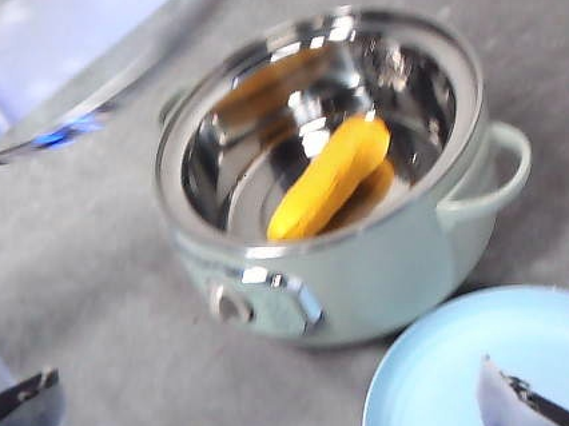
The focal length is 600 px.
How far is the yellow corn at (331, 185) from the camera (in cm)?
46.4
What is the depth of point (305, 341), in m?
0.436
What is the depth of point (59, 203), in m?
0.692
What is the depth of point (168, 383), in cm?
50.1
